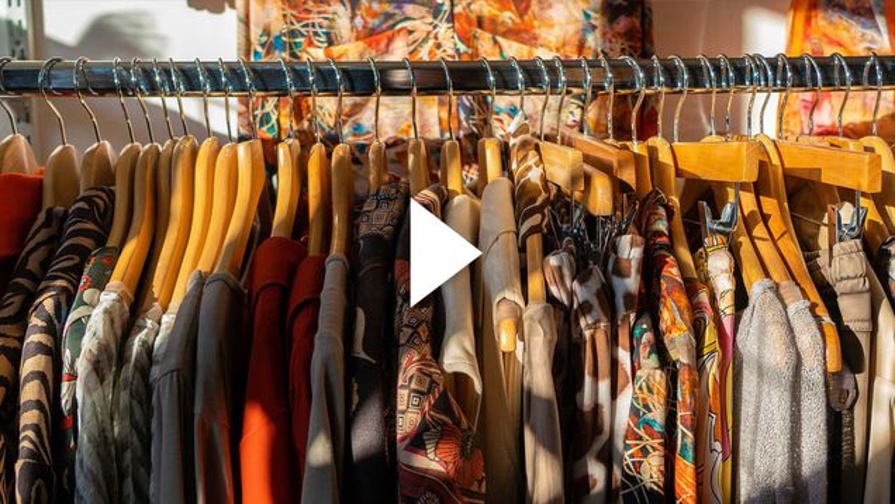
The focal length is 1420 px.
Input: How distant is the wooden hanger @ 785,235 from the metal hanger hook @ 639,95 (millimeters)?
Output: 188 mm
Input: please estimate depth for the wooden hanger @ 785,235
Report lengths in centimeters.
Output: 127.1 cm
